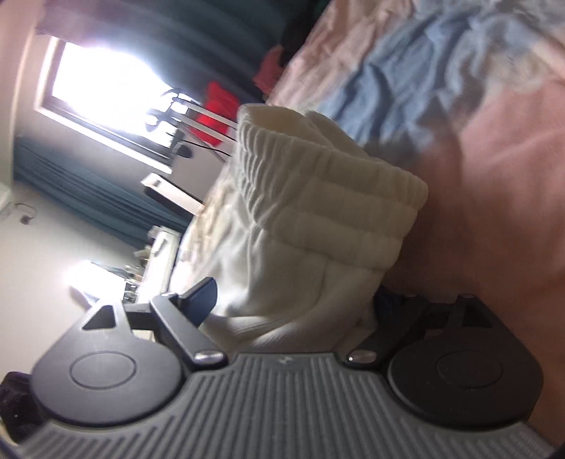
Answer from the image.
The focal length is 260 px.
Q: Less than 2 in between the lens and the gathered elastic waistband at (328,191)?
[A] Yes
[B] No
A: B
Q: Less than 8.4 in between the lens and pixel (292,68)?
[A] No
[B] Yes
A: A
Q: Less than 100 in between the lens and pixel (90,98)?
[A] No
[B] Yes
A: B
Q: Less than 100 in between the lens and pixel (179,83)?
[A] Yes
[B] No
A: A
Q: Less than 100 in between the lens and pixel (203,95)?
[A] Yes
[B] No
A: A
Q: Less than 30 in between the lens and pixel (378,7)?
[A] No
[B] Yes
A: B
